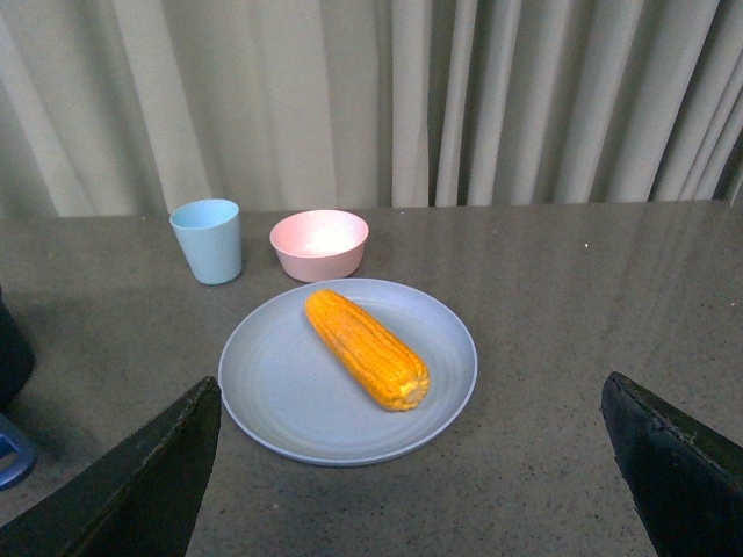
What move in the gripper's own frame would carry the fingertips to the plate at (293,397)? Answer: 3.0 inches to the left, 8.4 inches down, 8.6 inches forward.
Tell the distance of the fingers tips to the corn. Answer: Around 11.1 inches.
